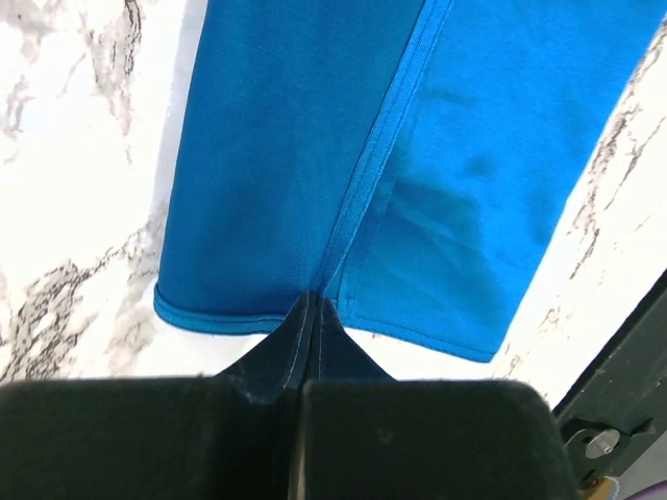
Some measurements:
Determine the additional camera distance of point (576,261) over point (398,94). Round it. 0.07 m
Is point (473,185) or is point (20,60) the farther one from the camera? point (473,185)
Checking: how far is point (398,94) from point (20,60)? Round it. 0.12 m
I want to know how far point (525,70) is from the camera. Round it. 0.16 m
I want to know how far point (331,150) is from the camera. Round it. 0.15 m
Need depth of point (199,30) from the camera. Round it. 0.12 m
